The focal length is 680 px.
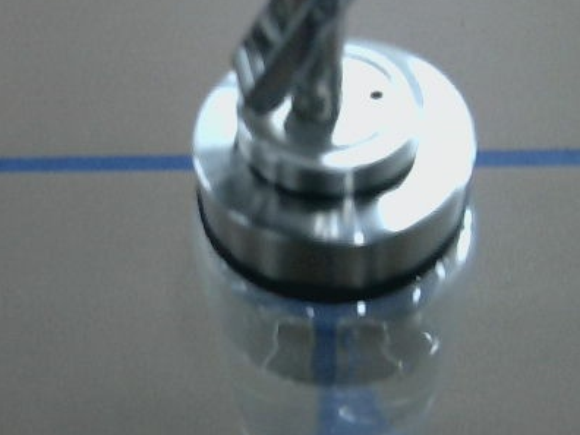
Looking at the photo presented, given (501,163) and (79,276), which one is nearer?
(79,276)

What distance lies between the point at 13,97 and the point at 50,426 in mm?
200

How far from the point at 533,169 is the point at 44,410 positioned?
24.7 centimetres

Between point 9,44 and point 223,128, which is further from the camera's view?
point 9,44

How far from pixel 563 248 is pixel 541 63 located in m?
0.120

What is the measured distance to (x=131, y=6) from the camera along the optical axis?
0.420 m

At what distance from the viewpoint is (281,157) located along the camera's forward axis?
4.57 inches

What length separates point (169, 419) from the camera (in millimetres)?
262

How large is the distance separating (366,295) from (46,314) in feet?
0.680

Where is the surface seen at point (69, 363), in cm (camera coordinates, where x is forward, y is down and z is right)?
(27.6, 6.1, -9.2)

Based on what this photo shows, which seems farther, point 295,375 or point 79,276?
point 79,276

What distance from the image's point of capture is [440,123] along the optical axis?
4.99 inches

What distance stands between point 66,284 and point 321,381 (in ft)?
0.610

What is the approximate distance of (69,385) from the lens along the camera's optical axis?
0.270 m

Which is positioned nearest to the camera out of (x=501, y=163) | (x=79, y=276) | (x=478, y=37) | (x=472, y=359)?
(x=472, y=359)

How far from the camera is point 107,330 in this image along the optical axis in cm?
28.6

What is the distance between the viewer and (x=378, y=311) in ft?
0.428

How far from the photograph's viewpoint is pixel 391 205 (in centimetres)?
11.7

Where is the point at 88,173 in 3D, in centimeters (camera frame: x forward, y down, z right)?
(34.0, -2.3, -10.3)

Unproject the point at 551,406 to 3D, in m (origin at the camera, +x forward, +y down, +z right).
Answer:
(0.265, 0.072, 0.099)

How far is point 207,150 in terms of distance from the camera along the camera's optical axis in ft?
0.414

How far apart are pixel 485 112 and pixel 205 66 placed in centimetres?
15.4

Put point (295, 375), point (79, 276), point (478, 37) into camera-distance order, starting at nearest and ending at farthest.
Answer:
point (295, 375), point (79, 276), point (478, 37)
